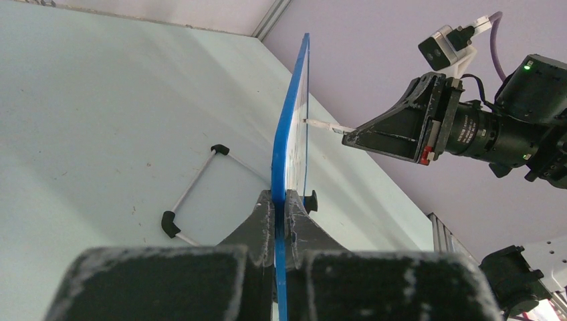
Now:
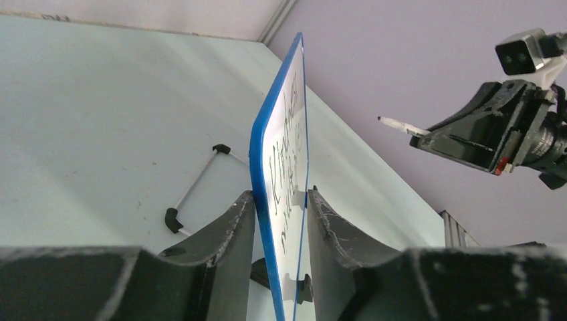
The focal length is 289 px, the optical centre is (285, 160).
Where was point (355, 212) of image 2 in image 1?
[349, 215]
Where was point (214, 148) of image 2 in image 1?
[213, 148]
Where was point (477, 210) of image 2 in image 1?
[463, 213]
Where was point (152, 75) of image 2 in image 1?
[145, 68]
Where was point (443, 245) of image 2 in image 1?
[432, 248]
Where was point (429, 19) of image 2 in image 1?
[425, 23]
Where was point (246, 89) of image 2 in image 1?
[241, 86]
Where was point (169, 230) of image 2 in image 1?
[166, 235]
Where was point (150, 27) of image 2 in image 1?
[143, 16]
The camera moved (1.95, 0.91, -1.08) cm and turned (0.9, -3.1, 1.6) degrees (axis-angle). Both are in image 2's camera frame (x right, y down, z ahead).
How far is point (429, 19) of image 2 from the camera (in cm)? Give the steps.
Match in image 1: (425, 23)
Lens distortion: small
Corrected for the turn = (425, 23) rotated by (-0.9, 3.1, -1.6) degrees = (440, 21)
Disparity in x = 440 - 429 = 11 px
Pixels from centre = 440 - 285 = 155 px
Depth = (focal length · move right - pixels from centre · move ahead) / disparity = (289 · 1.95 - 155 · (-1.08)) / 11 = (563.55 - (-167.4)) / 11 = 730.95 / 11 = 66.5 cm
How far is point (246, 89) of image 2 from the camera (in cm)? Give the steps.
Match in image 1: (241, 86)
Lens distortion: small
Corrected for the turn = (241, 86) rotated by (-0.9, 3.1, -1.6) degrees = (255, 92)
Disparity in x = 255 - 246 = 9 px, too small to triangulate
Estimated depth ≈ 56.6 cm
